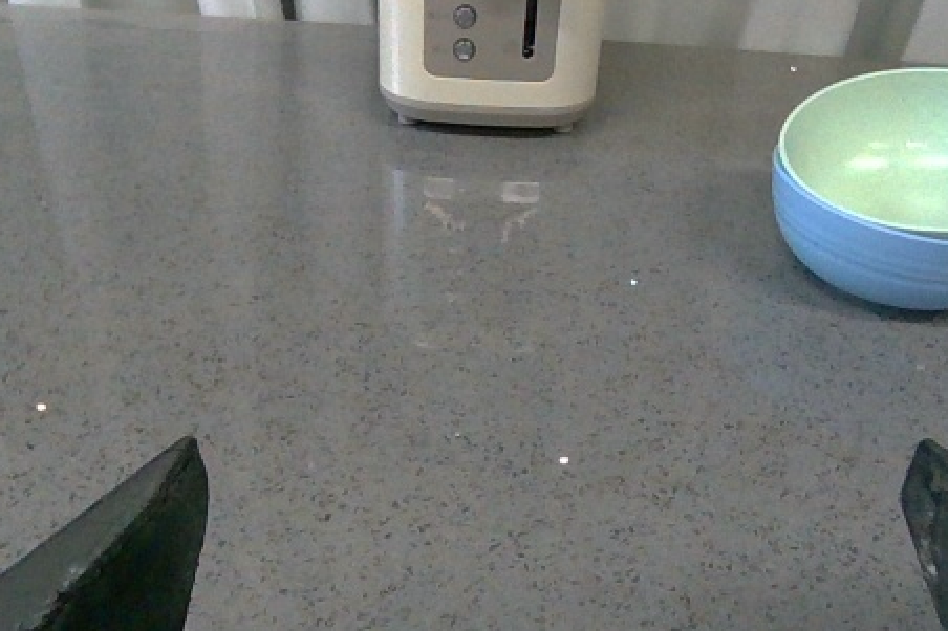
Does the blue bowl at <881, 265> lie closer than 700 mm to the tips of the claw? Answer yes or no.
Yes
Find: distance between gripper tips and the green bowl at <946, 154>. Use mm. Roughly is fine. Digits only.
423
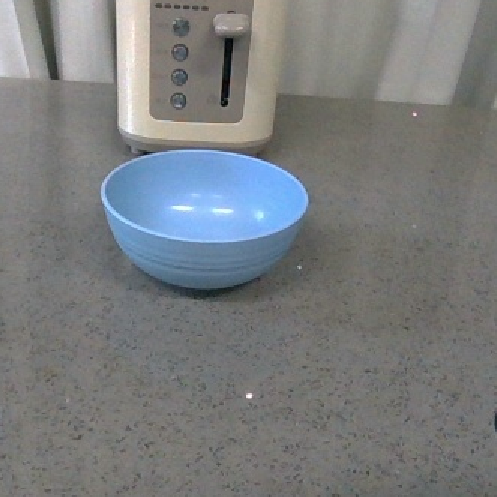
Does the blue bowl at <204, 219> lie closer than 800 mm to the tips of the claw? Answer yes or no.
Yes
